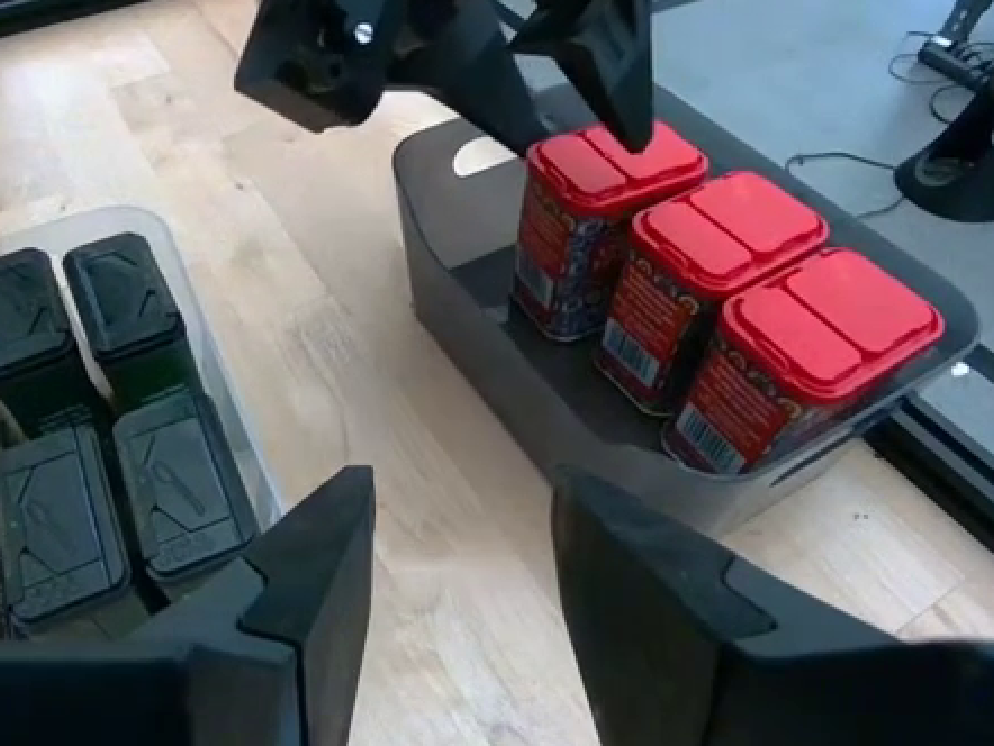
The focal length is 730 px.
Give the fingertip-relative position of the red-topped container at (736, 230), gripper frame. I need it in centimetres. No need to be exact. 12 cm to the right; 1 cm up; 17 cm forward
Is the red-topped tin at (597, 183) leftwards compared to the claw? No
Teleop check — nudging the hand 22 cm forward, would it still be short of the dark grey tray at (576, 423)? No
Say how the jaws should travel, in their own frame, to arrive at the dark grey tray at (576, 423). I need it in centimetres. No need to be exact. 5 cm to the right; 5 cm down; 13 cm forward
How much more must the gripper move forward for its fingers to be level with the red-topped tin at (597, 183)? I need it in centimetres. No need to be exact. 20 cm
